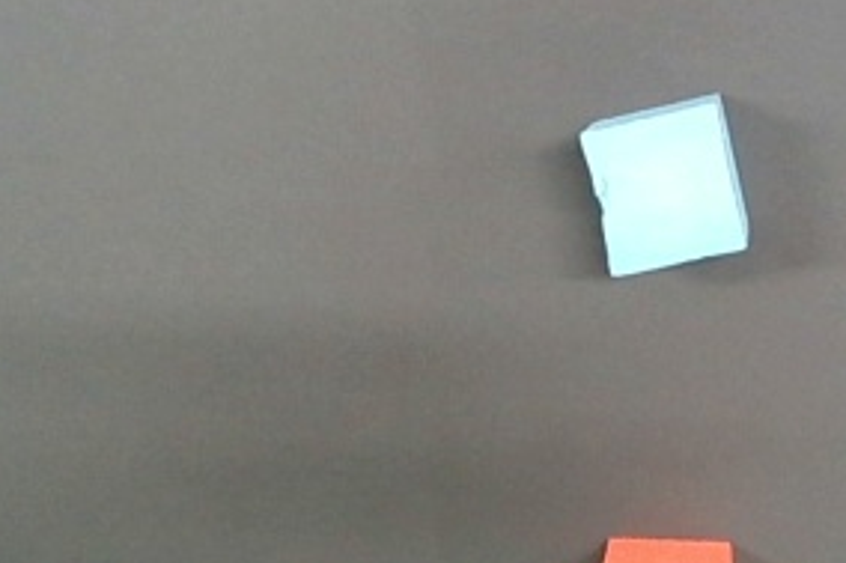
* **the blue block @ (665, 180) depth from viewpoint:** 46.2 centimeters
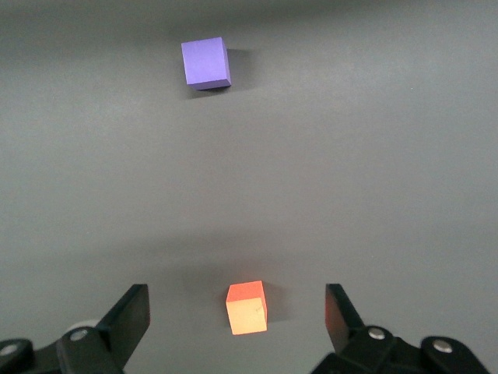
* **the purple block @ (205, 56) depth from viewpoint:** 44.3 centimeters
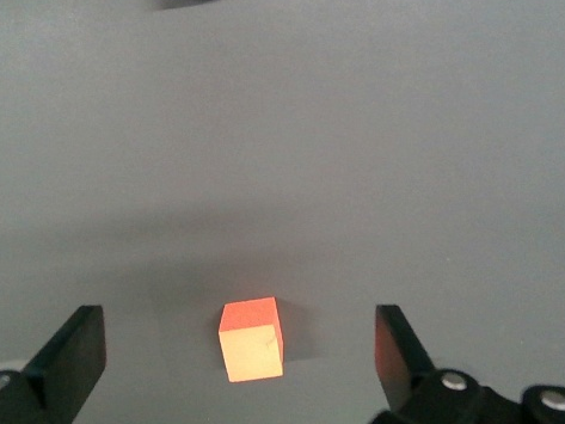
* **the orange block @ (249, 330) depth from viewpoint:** 49.2 centimeters
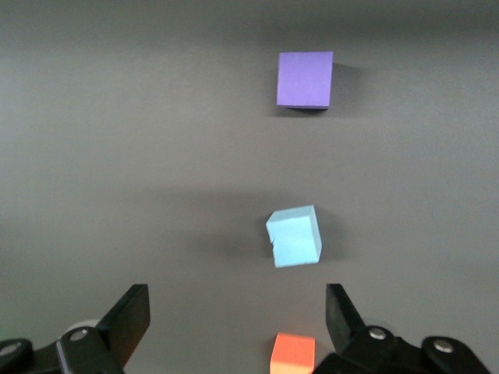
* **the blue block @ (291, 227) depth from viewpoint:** 37.5 centimeters
